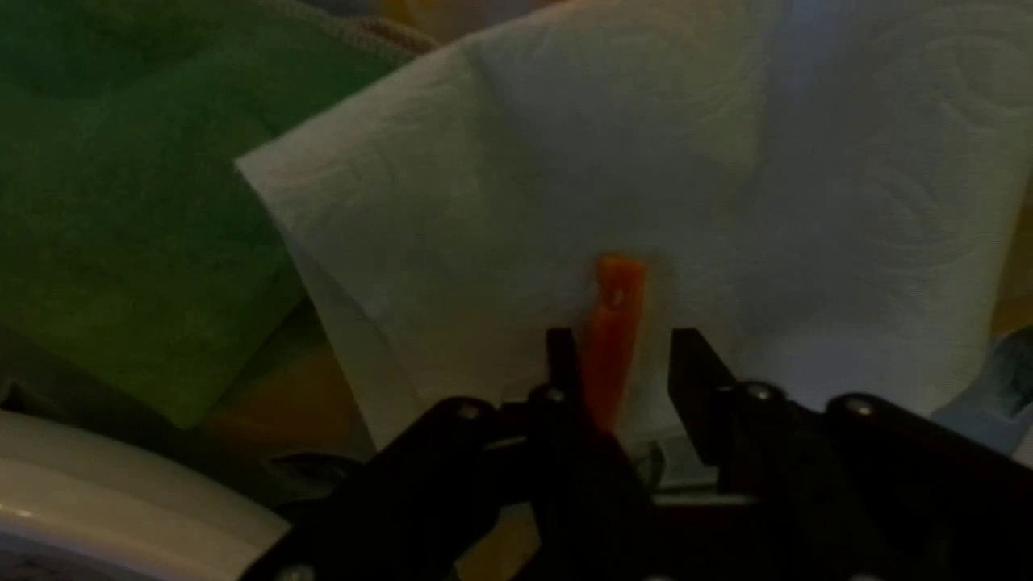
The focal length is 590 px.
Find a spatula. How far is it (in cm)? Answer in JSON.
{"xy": [616, 314], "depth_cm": 15.2}
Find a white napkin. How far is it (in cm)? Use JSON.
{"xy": [726, 202], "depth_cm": 14.3}
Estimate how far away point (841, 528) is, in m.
0.079
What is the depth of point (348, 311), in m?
0.147
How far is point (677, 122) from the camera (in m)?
0.129
